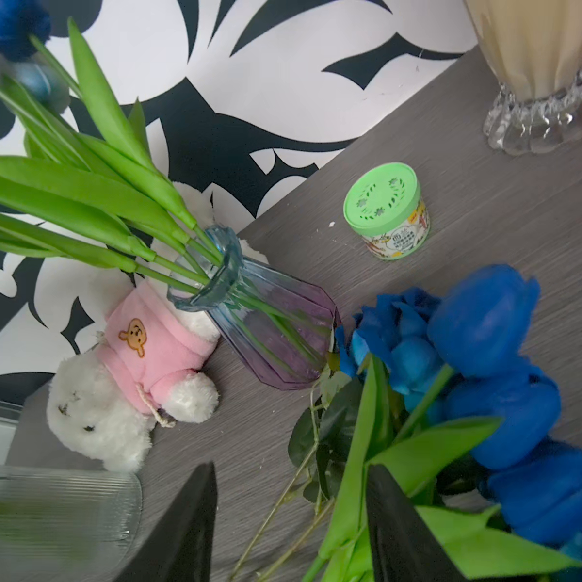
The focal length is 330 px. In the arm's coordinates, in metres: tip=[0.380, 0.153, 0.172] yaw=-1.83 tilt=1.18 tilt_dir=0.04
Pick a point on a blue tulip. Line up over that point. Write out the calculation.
Blue tulip: pixel (520, 396)
Spot straight below the gripper: (456, 513)
Gap right in the image ≈ 0.057 m
Gap up in the image ≈ 0.031 m
Image right, in the arm's axes = (cos(yaw), sin(yaw)) = (cos(-1.83), sin(-1.83)) = (-0.256, -0.967)
Image up, in the arm's axes = (-sin(yaw), cos(yaw)) = (0.967, -0.256)
Move = gap right × image right + gap up × image up = 0.057 × (-0.256, -0.967) + 0.031 × (0.967, -0.256) = (0.015, -0.063) m
New position = tip + move = (0.380, 0.153) + (0.015, -0.063) = (0.395, 0.090) m
Length of the move = √(0.015² + (-0.063)²) = 0.065 m
Lined up before the move (within 0.02 m)? 0.065 ≥ 0.02, so no
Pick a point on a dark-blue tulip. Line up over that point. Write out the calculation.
Dark-blue tulip: pixel (477, 326)
Spot straight below the gripper: (456, 513)
Gap right in the image ≈ 0.052 m
Gap up in the image ≈ 0.050 m
Image right, in the arm's axes = (cos(yaw), sin(yaw)) = (cos(-1.83), sin(-1.83)) = (-0.256, -0.967)
Image up, in the arm's axes = (-sin(yaw), cos(yaw)) = (0.967, -0.256)
Move = gap right × image right + gap up × image up = 0.052 × (-0.256, -0.967) + 0.050 × (0.967, -0.256) = (0.035, -0.063) m
New position = tip + move = (0.380, 0.153) + (0.035, -0.063) = (0.415, 0.090) m
Length of the move = √(0.035² + (-0.063)²) = 0.072 m
Lined up before the move (within 0.02 m)? 0.072 ≥ 0.02, so no
